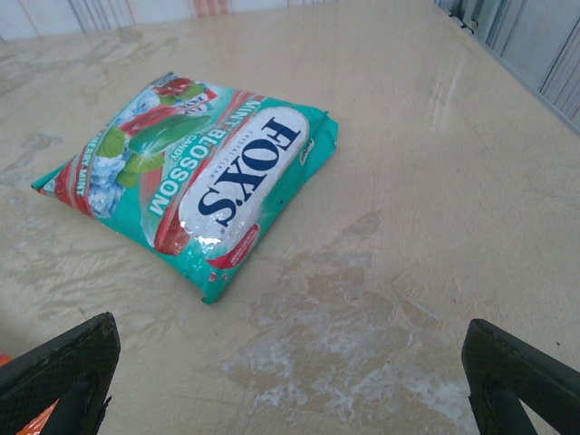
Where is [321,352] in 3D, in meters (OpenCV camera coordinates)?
(0.015, 0.061, 0.157)

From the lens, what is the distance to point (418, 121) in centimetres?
25.6

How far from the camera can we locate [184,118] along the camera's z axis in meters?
0.220

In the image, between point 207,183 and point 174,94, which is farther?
point 174,94

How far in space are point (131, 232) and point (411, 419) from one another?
15.6 cm

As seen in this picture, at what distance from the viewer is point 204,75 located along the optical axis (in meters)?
0.313

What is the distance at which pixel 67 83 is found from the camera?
0.318 meters

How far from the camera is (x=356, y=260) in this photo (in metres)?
0.186

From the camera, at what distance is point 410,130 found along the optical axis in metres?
0.251

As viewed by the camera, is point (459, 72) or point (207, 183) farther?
point (459, 72)

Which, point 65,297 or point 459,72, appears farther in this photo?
point 459,72

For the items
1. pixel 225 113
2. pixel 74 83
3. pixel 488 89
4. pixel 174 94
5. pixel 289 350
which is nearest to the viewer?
pixel 289 350

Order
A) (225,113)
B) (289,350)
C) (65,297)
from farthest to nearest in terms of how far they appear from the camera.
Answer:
(225,113) > (65,297) > (289,350)

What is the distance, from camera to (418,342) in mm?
157

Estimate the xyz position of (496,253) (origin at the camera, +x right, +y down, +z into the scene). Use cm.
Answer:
(10.8, 2.0, 18.4)

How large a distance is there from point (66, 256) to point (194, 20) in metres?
0.305

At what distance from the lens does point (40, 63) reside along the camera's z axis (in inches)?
13.55

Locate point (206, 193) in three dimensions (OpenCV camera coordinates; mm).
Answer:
(-41, -11, 180)

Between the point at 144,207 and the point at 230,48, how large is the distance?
224 mm

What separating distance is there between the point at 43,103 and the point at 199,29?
169 mm

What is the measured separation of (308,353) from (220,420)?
1.75 inches

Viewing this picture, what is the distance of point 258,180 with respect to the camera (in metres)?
0.186

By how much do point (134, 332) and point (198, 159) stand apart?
9.2cm
